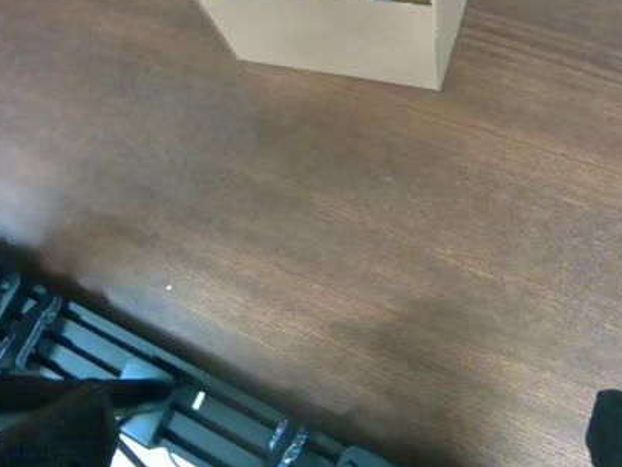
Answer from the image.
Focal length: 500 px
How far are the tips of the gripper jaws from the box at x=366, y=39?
approx. 31.8 centimeters
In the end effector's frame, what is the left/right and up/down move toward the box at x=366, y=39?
right: 0.7 centimeters / up: 4.6 centimeters
